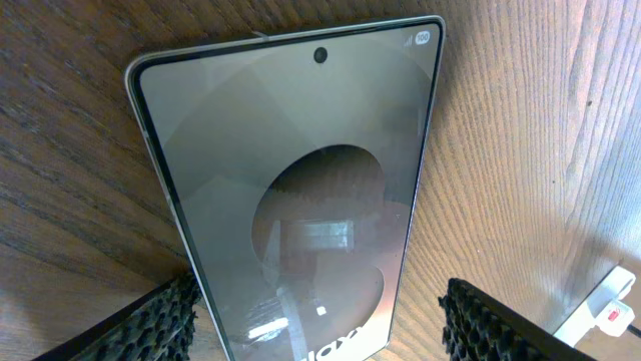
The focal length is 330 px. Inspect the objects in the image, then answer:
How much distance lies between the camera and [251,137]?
7.6cm

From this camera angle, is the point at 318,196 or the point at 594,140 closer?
the point at 318,196

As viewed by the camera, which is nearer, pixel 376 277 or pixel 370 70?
pixel 370 70

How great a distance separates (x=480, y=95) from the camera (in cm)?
12.8

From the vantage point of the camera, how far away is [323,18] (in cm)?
7.9

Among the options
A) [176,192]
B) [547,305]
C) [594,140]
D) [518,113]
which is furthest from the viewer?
[547,305]

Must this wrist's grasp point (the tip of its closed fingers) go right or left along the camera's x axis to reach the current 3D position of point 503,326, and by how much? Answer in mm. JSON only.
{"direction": "right", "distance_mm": 38}

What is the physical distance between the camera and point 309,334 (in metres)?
0.129

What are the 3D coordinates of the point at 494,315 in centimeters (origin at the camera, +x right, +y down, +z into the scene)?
(3.7, 2.9, 7.0)

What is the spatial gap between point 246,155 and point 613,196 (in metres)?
0.398

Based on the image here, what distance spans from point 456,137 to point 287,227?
81 millimetres

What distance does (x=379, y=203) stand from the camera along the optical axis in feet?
0.365

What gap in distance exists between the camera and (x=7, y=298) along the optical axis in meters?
0.072

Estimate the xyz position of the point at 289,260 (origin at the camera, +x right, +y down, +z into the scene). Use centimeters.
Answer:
(-1.1, 2.5, 10.3)

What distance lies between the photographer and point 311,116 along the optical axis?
82 millimetres

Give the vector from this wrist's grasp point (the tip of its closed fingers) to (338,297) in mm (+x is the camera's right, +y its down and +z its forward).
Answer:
(7, 12, 31)

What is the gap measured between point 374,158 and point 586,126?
0.182 m

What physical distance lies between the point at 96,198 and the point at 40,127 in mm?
18

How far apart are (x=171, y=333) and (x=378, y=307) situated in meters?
0.091

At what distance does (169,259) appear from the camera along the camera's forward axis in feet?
0.291

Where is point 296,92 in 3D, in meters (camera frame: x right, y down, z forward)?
(-0.006, -0.021, 0.076)

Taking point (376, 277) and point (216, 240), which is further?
point (376, 277)

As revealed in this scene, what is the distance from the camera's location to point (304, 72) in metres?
0.075

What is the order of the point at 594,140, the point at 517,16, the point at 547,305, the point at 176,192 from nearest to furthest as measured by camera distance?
the point at 176,192 < the point at 517,16 < the point at 594,140 < the point at 547,305

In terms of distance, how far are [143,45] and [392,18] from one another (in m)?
0.063

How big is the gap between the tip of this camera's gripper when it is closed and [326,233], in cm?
2.0

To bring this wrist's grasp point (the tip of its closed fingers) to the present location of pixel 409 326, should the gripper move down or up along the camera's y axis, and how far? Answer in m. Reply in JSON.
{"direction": "down", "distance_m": 0.057}
